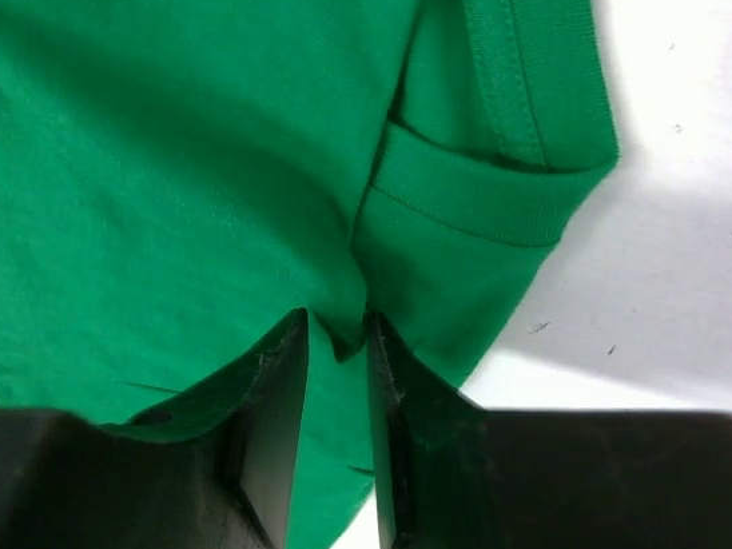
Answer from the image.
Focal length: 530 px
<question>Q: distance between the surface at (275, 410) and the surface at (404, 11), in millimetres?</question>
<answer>84 millimetres</answer>
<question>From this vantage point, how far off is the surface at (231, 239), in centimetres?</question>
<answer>12.7 centimetres</answer>
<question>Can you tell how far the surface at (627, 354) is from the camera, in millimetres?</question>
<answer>146 millimetres</answer>
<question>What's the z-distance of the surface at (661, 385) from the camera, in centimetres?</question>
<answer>14.7 centimetres</answer>
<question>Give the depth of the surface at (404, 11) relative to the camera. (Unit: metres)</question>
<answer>0.107 metres</answer>
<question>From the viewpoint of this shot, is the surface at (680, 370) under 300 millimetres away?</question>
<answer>yes</answer>
